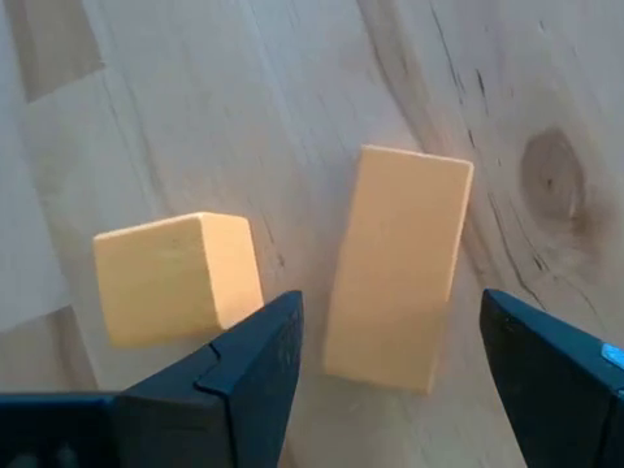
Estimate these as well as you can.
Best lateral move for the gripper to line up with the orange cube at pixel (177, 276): left.
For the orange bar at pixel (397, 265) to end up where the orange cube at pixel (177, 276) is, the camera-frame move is 53mm to the left, 3mm down and 5mm forward.
